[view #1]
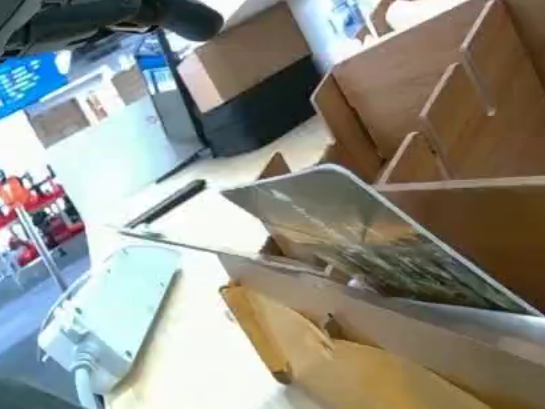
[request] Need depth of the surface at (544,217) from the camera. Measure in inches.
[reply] I'd say 4.2 in.
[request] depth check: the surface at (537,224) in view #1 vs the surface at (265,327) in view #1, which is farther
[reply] The surface at (265,327) in view #1 is further away.
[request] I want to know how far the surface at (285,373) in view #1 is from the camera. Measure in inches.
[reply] About 9.8 in.
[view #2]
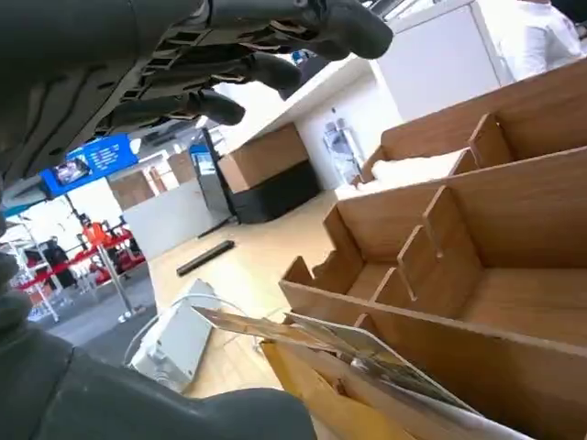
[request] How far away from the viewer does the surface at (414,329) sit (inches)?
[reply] Its depth is about 6.0 in.
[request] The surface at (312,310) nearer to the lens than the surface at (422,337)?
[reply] no
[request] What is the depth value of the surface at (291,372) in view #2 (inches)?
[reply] It's roughly 9.6 in from the lens.
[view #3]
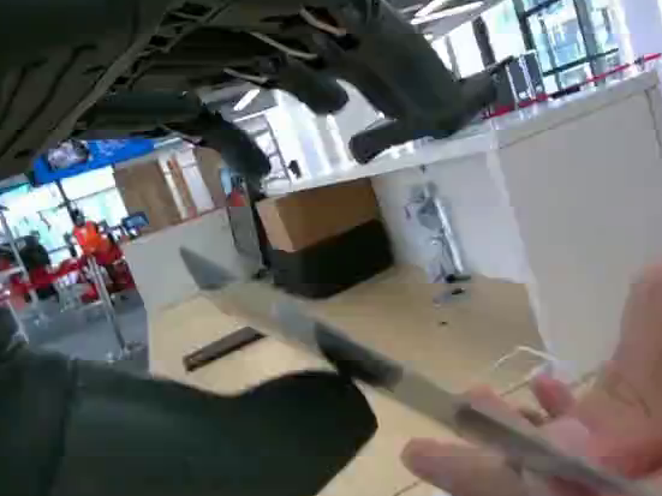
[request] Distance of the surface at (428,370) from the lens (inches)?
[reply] About 23.8 in.
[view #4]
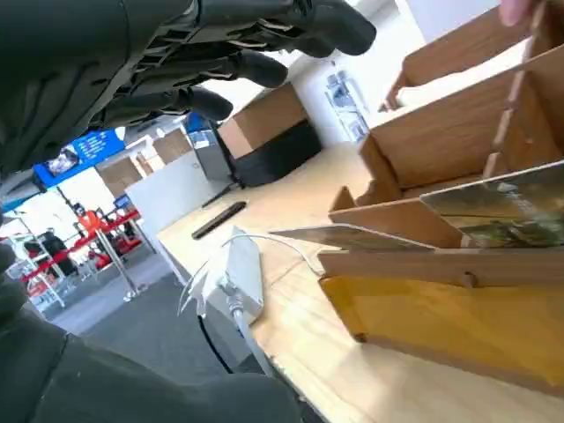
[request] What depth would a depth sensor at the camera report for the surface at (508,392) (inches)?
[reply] It's 6.7 in away.
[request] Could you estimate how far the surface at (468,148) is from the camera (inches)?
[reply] I'd say 10.1 in.
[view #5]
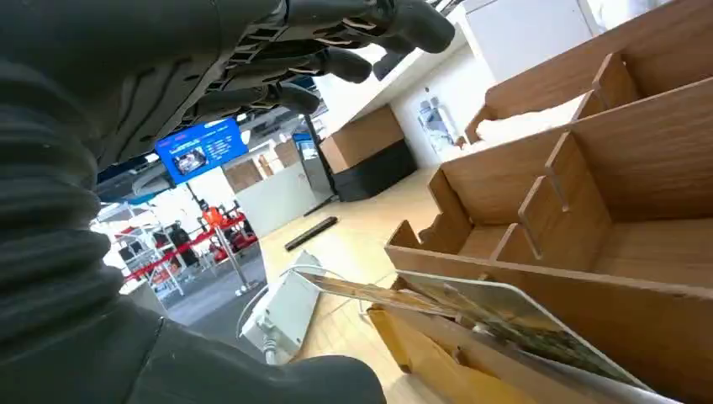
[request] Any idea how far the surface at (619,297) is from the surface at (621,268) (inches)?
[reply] I'd say 2.5 in.
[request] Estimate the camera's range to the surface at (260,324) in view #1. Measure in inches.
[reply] It's 9.3 in away.
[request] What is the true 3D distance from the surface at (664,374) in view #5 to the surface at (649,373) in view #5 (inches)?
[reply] That's roughly 0.2 in.
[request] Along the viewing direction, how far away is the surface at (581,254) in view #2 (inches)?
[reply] Around 6.5 in.
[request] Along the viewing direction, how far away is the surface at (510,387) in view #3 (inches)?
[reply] Close to 19.6 in.
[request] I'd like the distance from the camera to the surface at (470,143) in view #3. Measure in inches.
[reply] 18.3 in.
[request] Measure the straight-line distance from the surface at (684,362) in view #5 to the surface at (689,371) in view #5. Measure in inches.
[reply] It comes to 0.1 in.
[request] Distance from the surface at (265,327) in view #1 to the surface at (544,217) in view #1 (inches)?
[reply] Close to 5.7 in.
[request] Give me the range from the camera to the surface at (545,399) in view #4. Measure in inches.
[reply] I'd say 6.3 in.
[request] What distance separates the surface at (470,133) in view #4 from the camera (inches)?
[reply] Around 9.8 in.
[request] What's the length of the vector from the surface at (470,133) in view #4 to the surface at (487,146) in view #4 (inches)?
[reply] It comes to 0.6 in.
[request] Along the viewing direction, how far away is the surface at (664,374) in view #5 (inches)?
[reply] Somewhere near 4.0 in.
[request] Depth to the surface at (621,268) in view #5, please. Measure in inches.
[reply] Its depth is about 5.9 in.
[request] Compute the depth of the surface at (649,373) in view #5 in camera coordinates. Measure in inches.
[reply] Approximately 4.1 in.
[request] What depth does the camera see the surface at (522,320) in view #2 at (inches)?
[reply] That's 6.6 in.
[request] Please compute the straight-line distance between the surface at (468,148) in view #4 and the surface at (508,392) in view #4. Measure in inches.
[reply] About 6.1 in.
